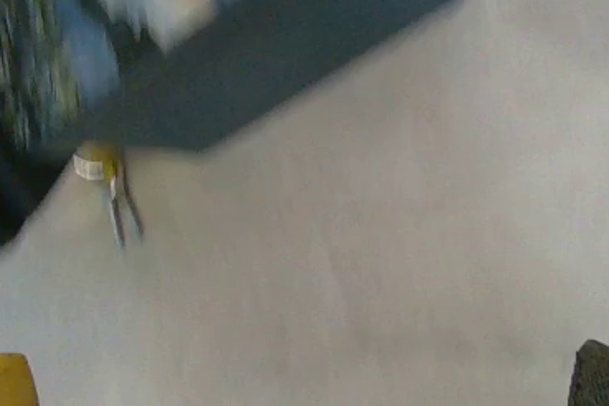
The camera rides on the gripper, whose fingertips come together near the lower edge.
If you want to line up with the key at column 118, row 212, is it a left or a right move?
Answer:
left
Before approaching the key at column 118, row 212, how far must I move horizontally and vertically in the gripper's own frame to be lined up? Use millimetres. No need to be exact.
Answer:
left 75 mm, down 69 mm
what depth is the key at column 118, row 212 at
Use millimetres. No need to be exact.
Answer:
approximately 262 mm
